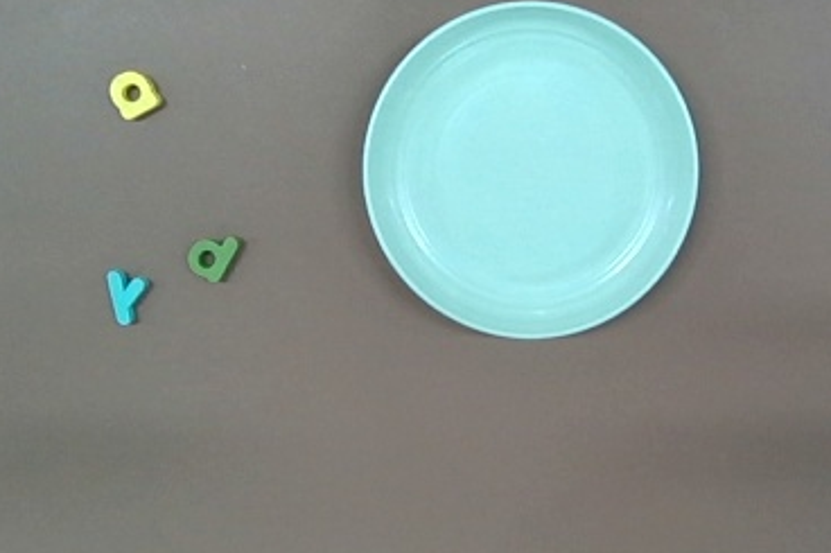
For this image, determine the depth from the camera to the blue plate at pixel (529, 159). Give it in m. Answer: 0.536 metres
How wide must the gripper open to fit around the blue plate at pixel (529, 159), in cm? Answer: 19.7 centimetres
